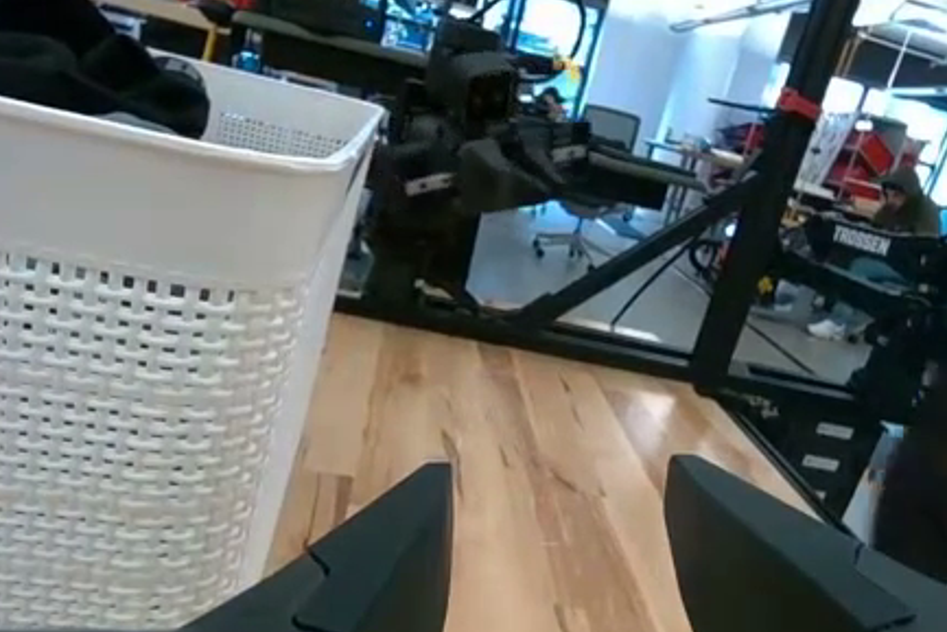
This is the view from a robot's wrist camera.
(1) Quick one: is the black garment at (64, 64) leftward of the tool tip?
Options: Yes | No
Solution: Yes
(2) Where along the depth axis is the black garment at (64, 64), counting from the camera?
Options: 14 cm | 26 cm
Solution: 26 cm
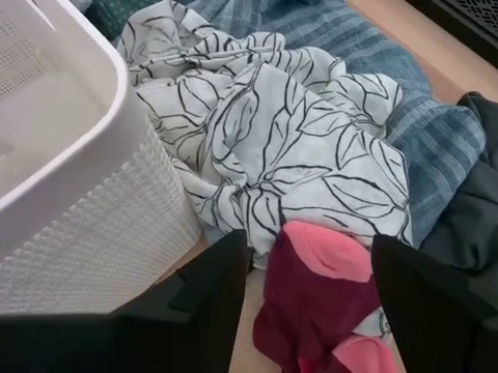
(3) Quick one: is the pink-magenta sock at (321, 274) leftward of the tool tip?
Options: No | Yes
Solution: No
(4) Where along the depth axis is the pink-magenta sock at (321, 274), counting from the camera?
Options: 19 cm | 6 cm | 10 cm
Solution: 19 cm
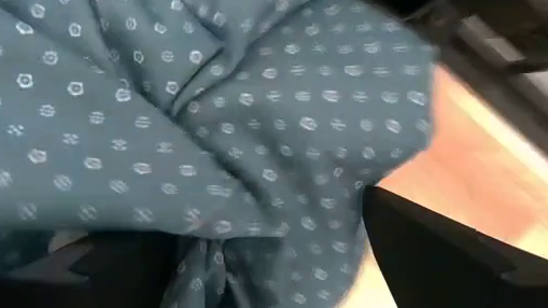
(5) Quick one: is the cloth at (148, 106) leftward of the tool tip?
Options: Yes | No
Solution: Yes
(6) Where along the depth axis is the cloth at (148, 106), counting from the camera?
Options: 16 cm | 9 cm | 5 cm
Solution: 9 cm
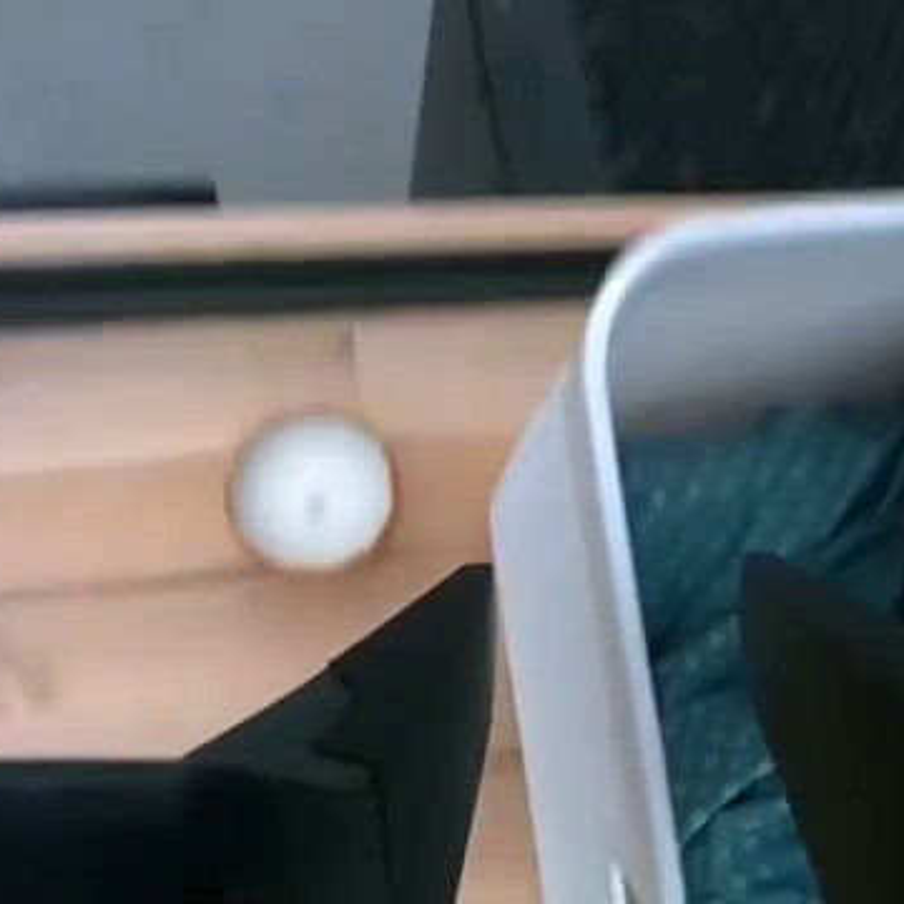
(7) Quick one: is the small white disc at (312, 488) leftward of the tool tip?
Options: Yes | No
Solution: Yes
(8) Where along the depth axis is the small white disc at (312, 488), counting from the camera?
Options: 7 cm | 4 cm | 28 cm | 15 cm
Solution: 28 cm
